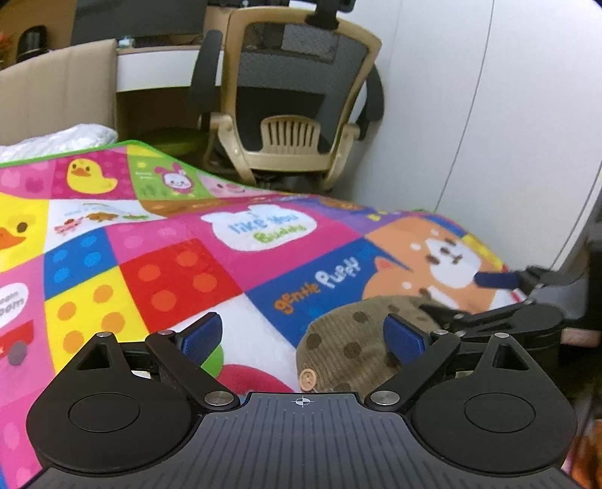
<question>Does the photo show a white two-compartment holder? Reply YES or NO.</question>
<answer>NO</answer>
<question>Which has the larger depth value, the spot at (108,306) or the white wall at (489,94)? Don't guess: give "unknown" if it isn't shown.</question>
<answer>I think the white wall at (489,94).</answer>
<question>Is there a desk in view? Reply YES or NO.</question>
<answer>YES</answer>
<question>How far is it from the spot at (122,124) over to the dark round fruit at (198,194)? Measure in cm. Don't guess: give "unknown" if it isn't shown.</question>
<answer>unknown</answer>
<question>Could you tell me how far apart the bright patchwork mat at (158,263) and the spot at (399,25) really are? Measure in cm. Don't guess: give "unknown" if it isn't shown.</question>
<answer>roughly 102.9 centimetres</answer>
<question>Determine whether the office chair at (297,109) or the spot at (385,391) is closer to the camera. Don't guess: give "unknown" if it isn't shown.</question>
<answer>The spot at (385,391).</answer>
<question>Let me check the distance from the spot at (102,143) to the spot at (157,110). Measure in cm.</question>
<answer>I get 59.3 centimetres.</answer>
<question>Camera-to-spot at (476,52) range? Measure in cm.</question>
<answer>About 51.5 centimetres from the camera.</answer>
